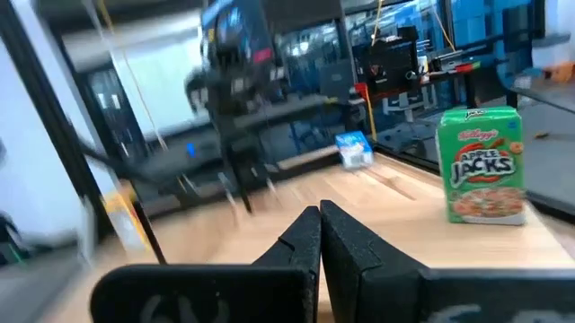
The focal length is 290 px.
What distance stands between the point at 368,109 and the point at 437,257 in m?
2.349

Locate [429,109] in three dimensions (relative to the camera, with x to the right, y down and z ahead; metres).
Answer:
(1.671, -0.670, 3.588)

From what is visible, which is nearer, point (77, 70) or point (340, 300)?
point (340, 300)

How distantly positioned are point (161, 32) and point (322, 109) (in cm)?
269.7

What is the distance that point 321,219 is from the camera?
3.45 inches

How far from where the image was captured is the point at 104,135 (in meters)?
3.307

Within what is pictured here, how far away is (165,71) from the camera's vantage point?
3193 mm

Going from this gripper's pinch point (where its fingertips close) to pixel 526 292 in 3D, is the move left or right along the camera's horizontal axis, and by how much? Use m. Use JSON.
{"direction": "right", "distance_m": 0.018}

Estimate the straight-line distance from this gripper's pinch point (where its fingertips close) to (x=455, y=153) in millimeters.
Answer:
273

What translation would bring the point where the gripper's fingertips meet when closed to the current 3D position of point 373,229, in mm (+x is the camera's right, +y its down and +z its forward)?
(94, 67, 274)

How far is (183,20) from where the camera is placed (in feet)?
10.182

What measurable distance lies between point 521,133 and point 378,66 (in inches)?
86.65

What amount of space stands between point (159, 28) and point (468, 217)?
351.3 centimetres

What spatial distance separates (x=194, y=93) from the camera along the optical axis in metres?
0.504

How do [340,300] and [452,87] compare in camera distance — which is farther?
[452,87]

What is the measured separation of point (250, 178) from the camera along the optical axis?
2.474 ft

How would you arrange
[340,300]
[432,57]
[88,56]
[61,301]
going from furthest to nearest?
[88,56], [432,57], [61,301], [340,300]

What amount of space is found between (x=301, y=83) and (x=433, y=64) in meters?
1.464

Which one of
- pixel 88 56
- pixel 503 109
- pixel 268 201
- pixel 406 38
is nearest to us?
pixel 503 109

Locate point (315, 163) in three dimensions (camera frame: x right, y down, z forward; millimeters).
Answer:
(61, 0, 800)

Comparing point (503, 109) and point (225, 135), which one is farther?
point (225, 135)

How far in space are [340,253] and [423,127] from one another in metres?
3.816

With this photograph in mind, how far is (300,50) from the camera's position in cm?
343.8

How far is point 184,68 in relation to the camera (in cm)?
323.9

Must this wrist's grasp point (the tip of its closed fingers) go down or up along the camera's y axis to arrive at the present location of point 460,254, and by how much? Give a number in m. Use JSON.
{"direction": "down", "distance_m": 0.074}

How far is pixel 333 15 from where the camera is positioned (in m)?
3.316

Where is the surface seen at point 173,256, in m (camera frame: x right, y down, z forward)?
(-0.221, 0.172, 0.542)
